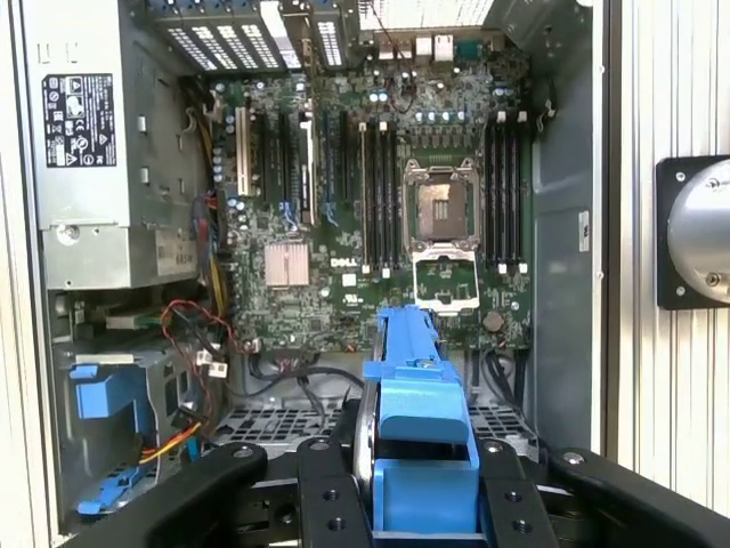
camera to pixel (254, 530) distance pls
It's about 10 cm away.
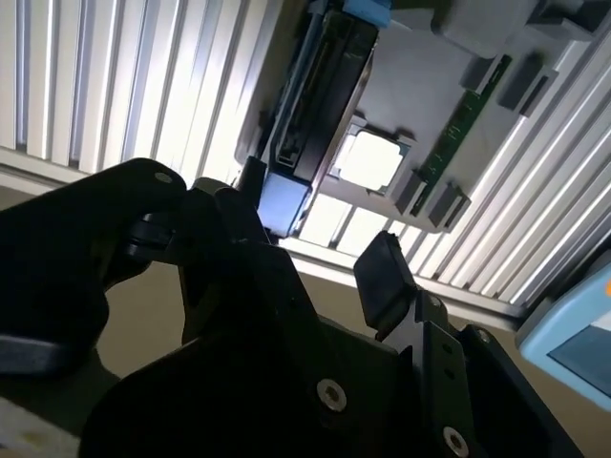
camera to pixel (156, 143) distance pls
It's about 31 cm away.
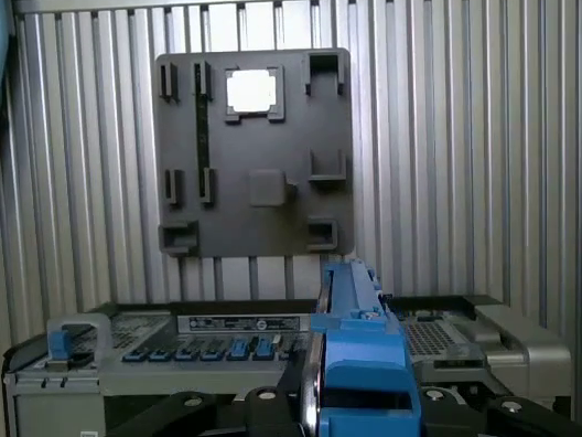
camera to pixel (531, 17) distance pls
It's about 45 cm away.
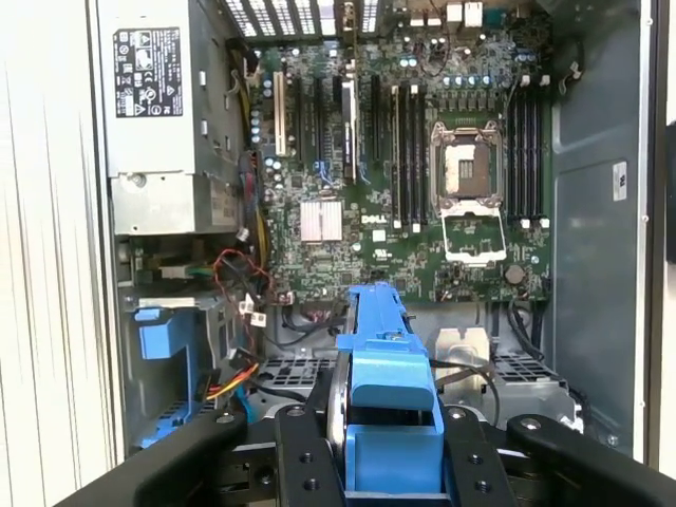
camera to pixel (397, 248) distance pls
It's about 46 cm away.
